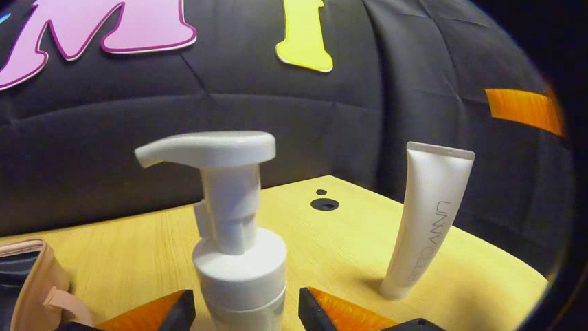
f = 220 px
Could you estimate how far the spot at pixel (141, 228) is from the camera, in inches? 11.6 inches
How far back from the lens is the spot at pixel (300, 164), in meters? 0.543 meters
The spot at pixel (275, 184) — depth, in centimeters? 52.4 centimeters
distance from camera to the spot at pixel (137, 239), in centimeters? 26.6 centimeters
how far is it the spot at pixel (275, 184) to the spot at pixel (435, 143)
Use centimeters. 55.7 centimeters
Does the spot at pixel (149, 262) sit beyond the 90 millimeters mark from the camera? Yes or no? yes
